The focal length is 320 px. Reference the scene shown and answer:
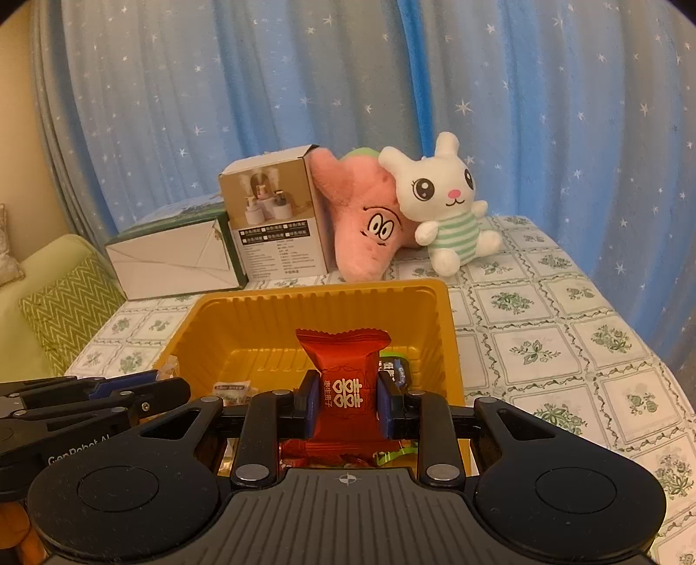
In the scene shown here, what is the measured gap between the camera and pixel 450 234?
41.0 centimetres

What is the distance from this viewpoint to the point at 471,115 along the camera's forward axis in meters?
0.49

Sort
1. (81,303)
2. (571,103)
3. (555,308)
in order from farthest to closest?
1. (81,303)
2. (571,103)
3. (555,308)

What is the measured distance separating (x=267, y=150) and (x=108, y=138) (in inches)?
28.14

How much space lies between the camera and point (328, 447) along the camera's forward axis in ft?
0.42

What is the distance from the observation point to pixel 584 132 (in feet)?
1.51

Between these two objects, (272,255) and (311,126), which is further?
(311,126)

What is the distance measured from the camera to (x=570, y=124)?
466mm

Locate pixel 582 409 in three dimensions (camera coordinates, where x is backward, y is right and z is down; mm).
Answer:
(-227, 213, 98)

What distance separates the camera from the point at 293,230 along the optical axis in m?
0.46

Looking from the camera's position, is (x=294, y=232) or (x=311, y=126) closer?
(x=294, y=232)

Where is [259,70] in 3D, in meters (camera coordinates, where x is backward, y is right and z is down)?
(-0.593, -0.201, -0.530)

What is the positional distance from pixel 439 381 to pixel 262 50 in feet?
2.42

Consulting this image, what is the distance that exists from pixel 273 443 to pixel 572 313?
38.2 cm

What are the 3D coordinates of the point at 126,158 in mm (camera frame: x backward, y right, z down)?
(-875, -777, -503)

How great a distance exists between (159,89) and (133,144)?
0.873 feet

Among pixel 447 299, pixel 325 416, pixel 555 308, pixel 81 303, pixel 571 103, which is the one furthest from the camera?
pixel 81 303

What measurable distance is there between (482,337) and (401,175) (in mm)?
230

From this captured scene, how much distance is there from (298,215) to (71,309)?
3.357ft

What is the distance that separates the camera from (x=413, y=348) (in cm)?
32.5

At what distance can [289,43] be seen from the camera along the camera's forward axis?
535mm

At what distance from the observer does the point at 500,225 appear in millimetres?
544

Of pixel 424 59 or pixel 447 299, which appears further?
pixel 424 59
